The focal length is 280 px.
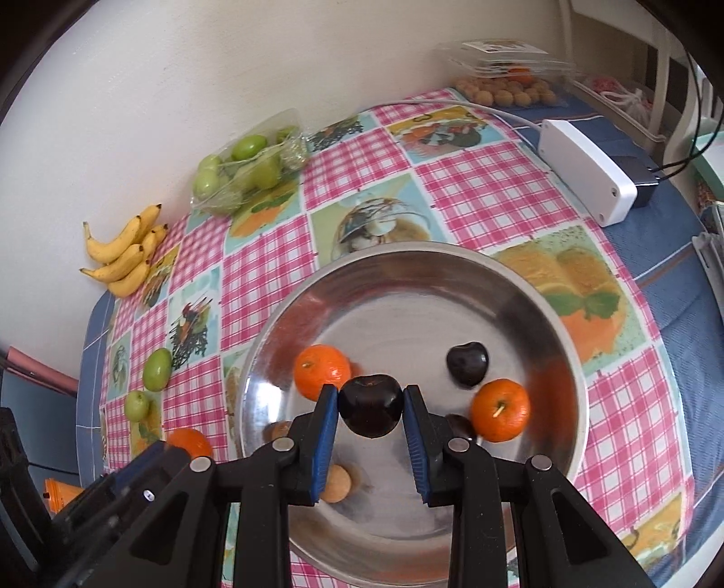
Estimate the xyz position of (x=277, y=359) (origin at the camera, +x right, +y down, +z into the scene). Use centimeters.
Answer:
(-7.0, 3.2, 20.8)

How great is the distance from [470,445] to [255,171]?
36.3 centimetres

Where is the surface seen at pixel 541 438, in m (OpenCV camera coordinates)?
(0.107, 0.074, 0.135)

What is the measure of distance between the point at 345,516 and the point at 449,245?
205 millimetres

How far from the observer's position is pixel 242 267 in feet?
0.956

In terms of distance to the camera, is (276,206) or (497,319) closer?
(497,319)

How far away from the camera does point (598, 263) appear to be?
16.4 centimetres

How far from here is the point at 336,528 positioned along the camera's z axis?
0.518ft

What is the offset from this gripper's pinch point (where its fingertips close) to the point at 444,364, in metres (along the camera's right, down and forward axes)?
(0.051, -0.006, 0.054)

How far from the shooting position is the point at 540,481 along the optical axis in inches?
2.21

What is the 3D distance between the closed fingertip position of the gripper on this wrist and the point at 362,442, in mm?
73

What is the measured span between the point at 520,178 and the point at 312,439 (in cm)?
27.4

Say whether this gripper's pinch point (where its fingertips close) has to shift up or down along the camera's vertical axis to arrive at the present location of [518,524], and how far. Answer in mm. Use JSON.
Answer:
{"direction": "down", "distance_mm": 23}

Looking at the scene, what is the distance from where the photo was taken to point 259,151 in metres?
0.312

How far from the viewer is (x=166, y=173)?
1.132ft

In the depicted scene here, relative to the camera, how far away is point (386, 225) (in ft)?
0.799

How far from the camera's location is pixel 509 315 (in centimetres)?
16.6

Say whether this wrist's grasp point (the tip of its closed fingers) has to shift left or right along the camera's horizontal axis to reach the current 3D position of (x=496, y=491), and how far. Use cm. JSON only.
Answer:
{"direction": "right", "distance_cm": 3.1}

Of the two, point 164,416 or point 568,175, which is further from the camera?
point 164,416

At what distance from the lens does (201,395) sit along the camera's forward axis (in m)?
0.249

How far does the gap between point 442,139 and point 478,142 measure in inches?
1.65

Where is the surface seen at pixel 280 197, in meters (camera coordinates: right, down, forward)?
(-0.110, -0.154, 0.318)

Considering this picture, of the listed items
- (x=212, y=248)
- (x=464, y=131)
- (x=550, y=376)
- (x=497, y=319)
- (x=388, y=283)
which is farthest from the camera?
(x=212, y=248)

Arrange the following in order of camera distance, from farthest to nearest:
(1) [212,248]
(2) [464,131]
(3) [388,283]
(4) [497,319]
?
(1) [212,248]
(2) [464,131]
(3) [388,283]
(4) [497,319]

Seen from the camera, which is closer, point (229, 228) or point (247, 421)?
point (247, 421)

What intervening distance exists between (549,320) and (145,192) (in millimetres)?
610

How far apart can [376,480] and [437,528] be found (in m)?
0.056
